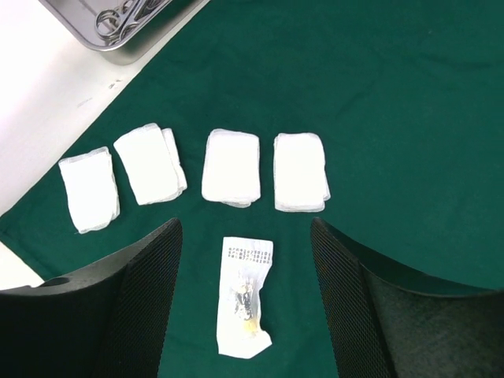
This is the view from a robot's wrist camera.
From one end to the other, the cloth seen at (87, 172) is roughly 0.076 m.
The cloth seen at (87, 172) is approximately 0.048 m in width.
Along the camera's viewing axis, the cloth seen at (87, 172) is 0.296 m out.
